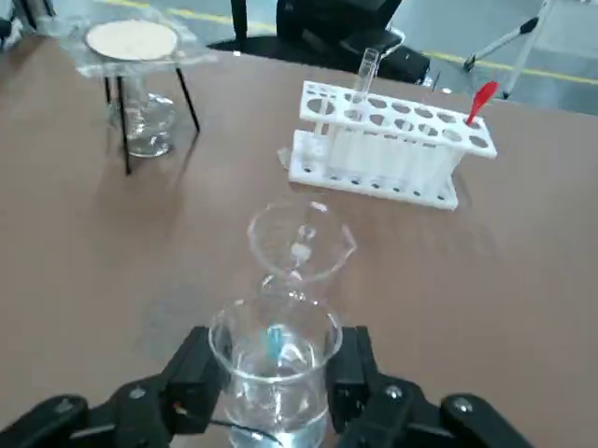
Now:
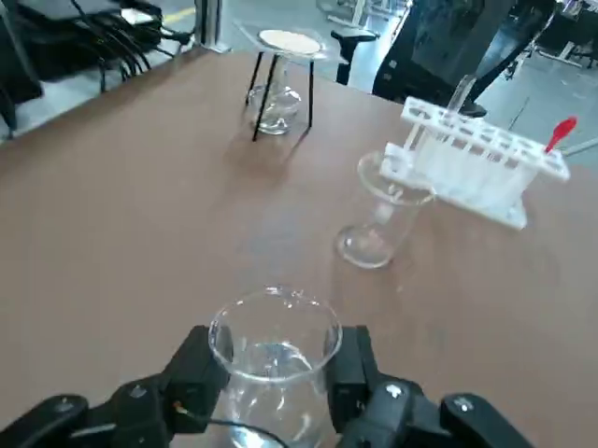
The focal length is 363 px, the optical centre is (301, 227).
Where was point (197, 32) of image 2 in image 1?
[19, 13]
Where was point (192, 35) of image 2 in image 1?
[14, 21]
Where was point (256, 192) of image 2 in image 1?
[142, 256]
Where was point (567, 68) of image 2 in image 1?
out of view
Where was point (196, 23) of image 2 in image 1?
[14, 4]
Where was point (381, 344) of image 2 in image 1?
[322, 431]
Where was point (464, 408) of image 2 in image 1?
on the gripper
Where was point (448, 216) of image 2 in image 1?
[376, 215]
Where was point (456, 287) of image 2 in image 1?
[395, 315]
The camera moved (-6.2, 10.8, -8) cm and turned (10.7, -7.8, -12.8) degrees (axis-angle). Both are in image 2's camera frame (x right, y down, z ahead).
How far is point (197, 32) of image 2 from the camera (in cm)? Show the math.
Match in image 1: (19, 13)
Lens distortion: small
With the camera's turn undone = (19, 13) rotated by (-10.7, 7.8, 12.8) degrees = (149, 67)
Parallax in x = 149 - 197 = -48 px
Pixels from centre = 149 - 301 = -152 px
Depth = (focal length * move right - pixels from centre * move ahead) / parallax = (363 * (-6.2) - (-152) * (-8)) / (-48) = (-2250.6 - 1216) / (-48) = -3466.6 / (-48) = 72.2 cm
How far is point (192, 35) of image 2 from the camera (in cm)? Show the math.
Match in image 1: (14, 21)
Lens distortion: small
With the camera's turn undone = (14, 21) rotated by (-10.7, 7.8, 12.8) degrees = (143, 72)
Parallax in x = 143 - 192 = -49 px
Pixels from centre = 143 - 301 = -158 px
Depth = (focal length * move right - pixels from centre * move ahead) / parallax = (363 * (-6.2) - (-158) * (-8)) / (-49) = (-2250.6 - 1264) / (-49) = -3514.6 / (-49) = 71.7 cm
